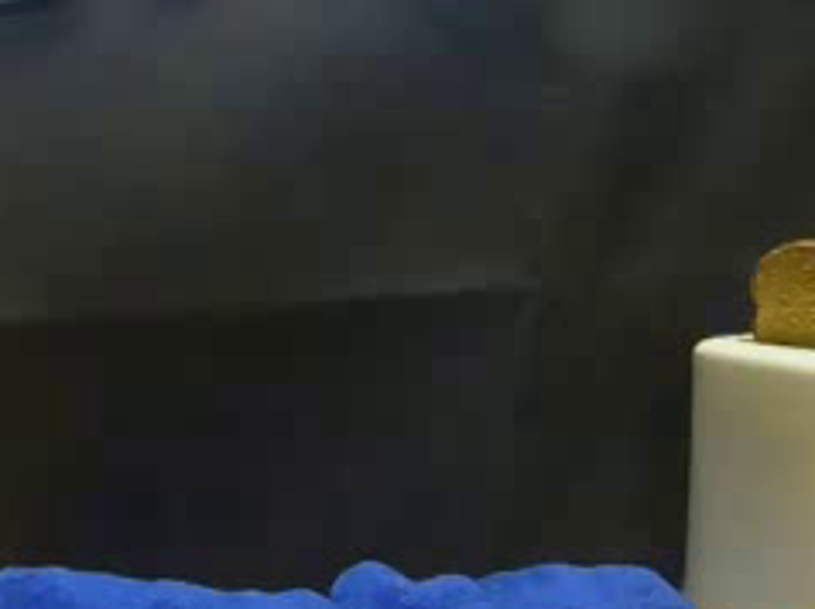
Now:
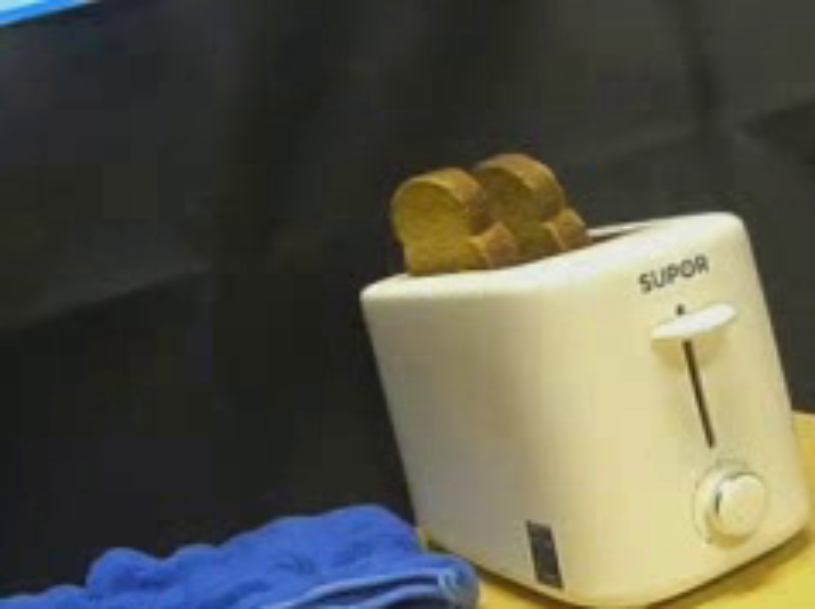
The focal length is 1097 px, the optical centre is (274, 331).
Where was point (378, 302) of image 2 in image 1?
[718, 361]
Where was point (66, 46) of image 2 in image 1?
[438, 13]
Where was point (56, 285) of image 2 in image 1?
[377, 267]
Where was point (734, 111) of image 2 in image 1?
out of view
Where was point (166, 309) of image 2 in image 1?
[484, 316]
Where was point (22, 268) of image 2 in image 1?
[346, 241]
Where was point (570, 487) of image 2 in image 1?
out of view
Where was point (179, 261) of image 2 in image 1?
[511, 268]
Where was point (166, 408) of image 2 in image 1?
[456, 421]
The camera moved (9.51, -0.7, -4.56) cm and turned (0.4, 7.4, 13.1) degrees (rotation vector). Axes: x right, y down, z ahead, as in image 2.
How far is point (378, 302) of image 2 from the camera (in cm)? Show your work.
Match in image 1: (718, 361)
Lens distortion: too large to triangulate
Depth by eye ~ 58.8 cm
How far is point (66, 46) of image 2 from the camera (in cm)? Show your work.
Match in image 1: (438, 13)
Lens distortion: too large to triangulate
Depth by eye ~ 61.3 cm
